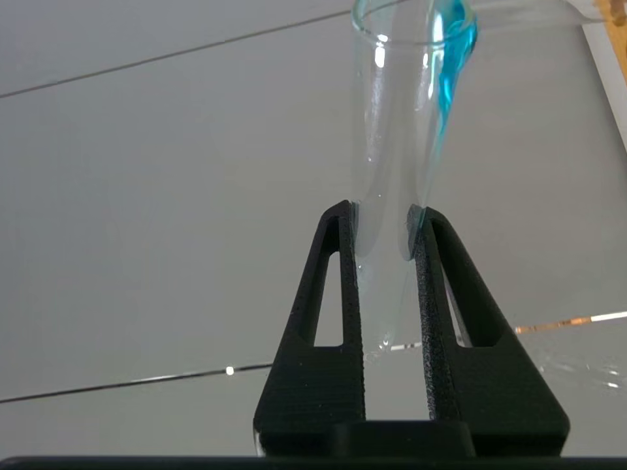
which nearer pixel (542, 77) or pixel (593, 354): Pixel (593, 354)
which nearer pixel (618, 122) or pixel (106, 96): Pixel (618, 122)
distance camera to pixel (211, 111): 50.1 centimetres
line length pixel (618, 122) to pixel (211, 111): 43.6 centimetres
pixel (123, 321) camera range: 47.7 centimetres
